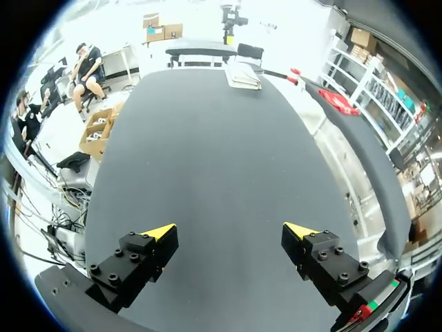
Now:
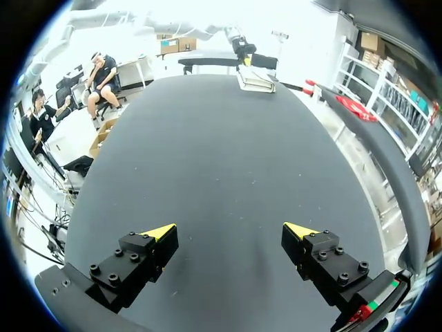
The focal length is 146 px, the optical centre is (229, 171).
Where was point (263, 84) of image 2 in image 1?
[251, 82]
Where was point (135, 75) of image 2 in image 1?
[119, 63]
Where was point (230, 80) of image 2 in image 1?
[218, 75]
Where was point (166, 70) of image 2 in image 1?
[152, 58]
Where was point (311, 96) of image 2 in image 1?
[295, 84]
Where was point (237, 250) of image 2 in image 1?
[233, 225]
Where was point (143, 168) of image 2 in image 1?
[152, 165]
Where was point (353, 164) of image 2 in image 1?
[334, 153]
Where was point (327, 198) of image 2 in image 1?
[301, 186]
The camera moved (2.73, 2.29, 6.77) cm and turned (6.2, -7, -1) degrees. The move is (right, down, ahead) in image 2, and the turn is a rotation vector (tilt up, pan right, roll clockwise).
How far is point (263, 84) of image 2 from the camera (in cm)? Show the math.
Match in image 1: (251, 82)
Lens distortion: too large to triangulate
Depth ~ 50.6 cm
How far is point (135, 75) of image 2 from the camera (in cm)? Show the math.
Match in image 1: (119, 63)
Lens distortion: too large to triangulate
Depth ~ 212.0 cm
